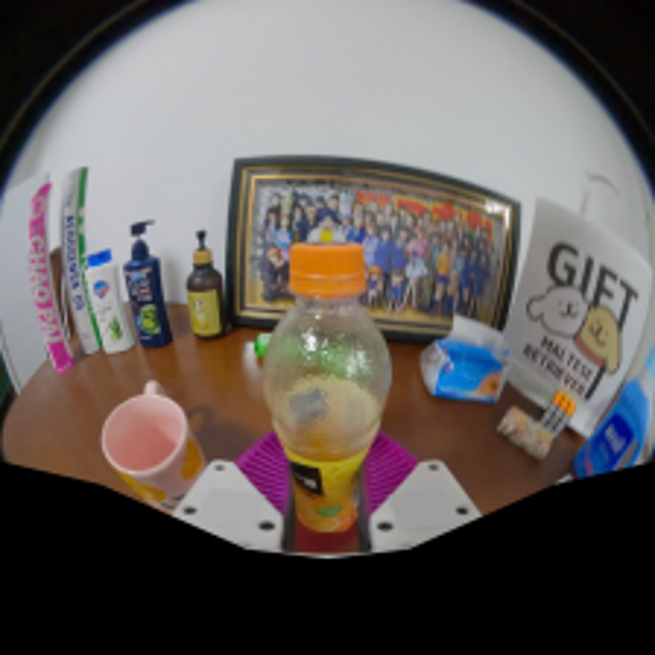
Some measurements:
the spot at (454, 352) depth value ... 354 mm
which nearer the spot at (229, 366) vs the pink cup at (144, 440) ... the pink cup at (144, 440)
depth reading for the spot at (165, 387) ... 334 mm
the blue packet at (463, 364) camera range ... 362 mm
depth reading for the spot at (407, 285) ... 485 mm
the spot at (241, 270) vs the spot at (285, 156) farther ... the spot at (241, 270)
